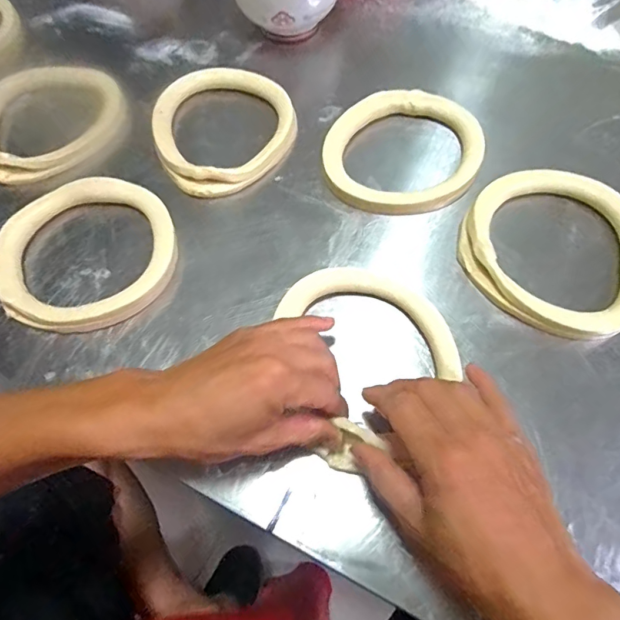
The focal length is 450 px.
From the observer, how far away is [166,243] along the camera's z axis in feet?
1.39

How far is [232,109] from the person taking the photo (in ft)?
1.69

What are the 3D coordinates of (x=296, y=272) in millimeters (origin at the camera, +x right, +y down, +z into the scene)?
(-13, -35, 414)

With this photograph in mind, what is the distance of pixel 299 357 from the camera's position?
0.30 meters

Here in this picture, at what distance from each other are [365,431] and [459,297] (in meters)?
0.15

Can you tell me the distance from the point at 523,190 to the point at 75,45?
61.2cm

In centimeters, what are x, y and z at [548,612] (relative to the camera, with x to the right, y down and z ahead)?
(11.4, 14.4, 21.5)

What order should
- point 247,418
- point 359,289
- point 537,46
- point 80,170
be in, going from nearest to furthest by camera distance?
point 247,418
point 359,289
point 80,170
point 537,46

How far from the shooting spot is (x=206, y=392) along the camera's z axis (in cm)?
27.1

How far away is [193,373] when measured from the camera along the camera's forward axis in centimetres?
28.6

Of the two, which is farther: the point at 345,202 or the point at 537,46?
the point at 537,46

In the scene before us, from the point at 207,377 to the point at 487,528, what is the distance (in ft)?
0.57

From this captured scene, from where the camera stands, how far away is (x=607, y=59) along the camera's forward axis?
53.4cm

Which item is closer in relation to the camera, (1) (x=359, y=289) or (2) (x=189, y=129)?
(1) (x=359, y=289)

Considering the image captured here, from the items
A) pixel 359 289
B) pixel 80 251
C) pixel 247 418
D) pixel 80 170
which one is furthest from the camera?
pixel 80 170

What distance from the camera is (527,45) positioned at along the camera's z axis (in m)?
0.55

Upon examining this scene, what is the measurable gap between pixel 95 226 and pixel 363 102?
0.31 meters

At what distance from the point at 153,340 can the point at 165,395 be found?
12.4 centimetres

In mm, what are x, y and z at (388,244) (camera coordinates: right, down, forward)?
(74, -62, 425)

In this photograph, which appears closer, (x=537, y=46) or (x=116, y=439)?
(x=116, y=439)

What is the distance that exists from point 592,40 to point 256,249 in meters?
0.49

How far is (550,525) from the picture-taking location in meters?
0.24

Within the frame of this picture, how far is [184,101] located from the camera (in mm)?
520
